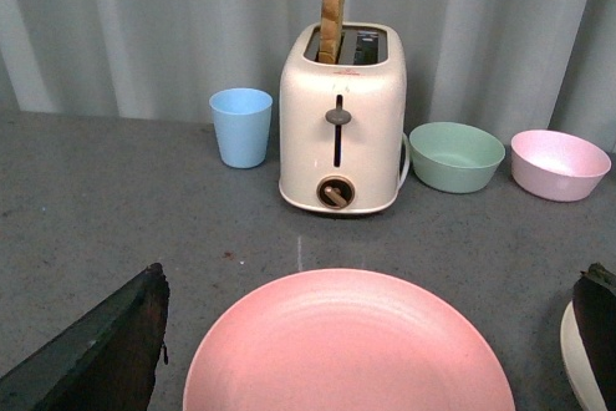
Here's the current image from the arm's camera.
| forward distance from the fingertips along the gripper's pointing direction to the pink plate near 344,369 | 0.187 m. |
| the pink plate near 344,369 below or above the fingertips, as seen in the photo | Below. |
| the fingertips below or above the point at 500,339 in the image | Above. |
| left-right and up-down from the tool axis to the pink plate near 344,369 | Right 0.006 m / down 0.258 m. |
